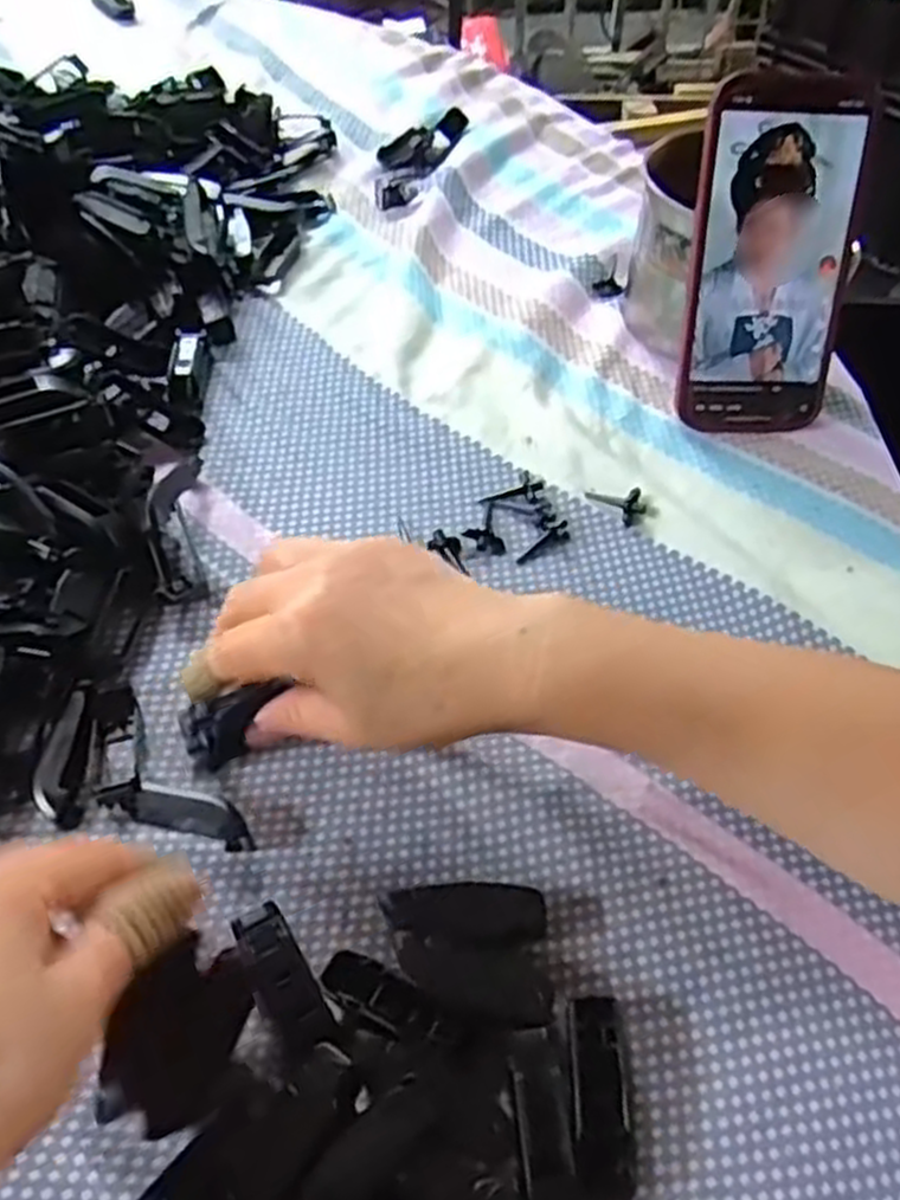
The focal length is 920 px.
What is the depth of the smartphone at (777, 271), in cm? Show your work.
Edges: (798, 71), (749, 432)
Physical span across the view ≈ 17.3 cm
Span in the image = √((798 − 749)² + (432 − 71)²) = 364 px
Depth = focal length × physical span / span in the image = 920 × 17.3 / 364 = 43.7 cm
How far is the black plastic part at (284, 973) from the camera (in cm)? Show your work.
Edges: (243, 917), (312, 1052)
Physical span across the view ≈ 4.9 cm
Span in the image = √((312 − 243)² + (1052 − 917)²) = 152 px
Depth = focal length × physical span / span in the image = 920 × 4.9 / 152 = 29.7 cm
